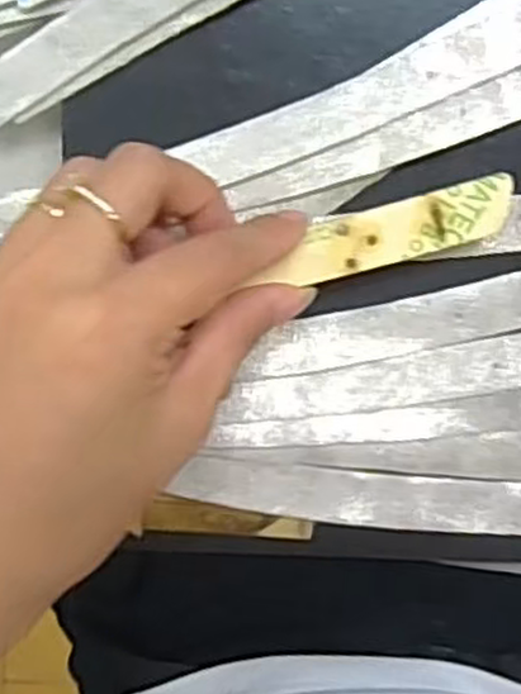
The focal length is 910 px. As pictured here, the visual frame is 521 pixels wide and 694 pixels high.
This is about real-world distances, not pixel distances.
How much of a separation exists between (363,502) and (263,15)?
6.57 inches

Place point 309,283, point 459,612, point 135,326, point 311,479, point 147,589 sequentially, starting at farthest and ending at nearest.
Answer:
point 147,589, point 459,612, point 311,479, point 309,283, point 135,326

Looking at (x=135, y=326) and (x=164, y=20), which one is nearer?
(x=135, y=326)

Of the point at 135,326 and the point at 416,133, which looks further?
the point at 416,133

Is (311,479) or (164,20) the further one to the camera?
(311,479)

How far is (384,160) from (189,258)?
0.283 feet

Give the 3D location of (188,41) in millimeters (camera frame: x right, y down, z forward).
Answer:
(-24, -100, 289)

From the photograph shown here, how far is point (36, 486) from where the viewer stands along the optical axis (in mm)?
226

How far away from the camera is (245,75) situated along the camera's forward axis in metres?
0.29

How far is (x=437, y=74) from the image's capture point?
0.28m

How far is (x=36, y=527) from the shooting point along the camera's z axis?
0.757ft

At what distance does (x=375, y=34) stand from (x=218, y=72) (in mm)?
53

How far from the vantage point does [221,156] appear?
29.3 cm

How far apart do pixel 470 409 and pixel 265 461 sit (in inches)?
2.84

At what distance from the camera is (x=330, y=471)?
1.034 feet

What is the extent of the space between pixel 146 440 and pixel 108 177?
0.225 feet

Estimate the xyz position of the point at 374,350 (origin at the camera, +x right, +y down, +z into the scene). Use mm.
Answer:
(39, 1, 306)

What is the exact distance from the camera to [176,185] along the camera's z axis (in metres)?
0.25

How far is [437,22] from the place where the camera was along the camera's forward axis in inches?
11.03

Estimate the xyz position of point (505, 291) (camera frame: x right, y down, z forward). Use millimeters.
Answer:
(81, -18, 297)

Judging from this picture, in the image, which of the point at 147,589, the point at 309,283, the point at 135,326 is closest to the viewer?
the point at 135,326

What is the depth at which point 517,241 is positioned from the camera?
0.963 feet

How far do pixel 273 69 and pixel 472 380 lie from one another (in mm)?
123
